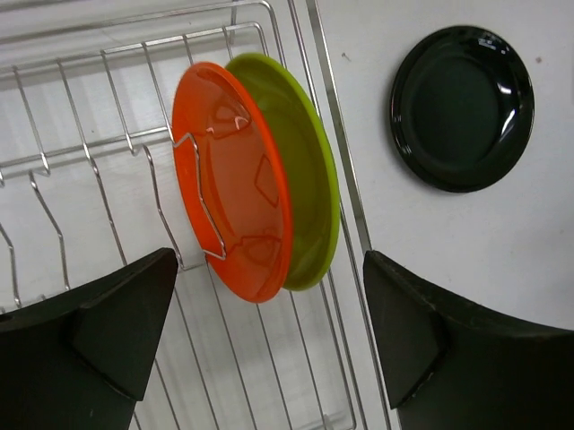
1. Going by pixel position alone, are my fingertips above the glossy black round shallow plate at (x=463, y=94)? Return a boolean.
false
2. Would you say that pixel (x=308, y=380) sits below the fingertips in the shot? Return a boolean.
true
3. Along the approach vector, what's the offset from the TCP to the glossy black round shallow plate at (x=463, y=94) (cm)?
22.3 cm
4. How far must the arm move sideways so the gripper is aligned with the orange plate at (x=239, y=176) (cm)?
2.1 cm to the left
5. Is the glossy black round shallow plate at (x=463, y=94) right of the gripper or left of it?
right
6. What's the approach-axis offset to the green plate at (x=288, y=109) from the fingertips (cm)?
7.8 cm
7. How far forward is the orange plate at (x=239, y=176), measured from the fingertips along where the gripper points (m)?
0.081 m
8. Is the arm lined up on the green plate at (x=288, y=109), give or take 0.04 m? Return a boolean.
true
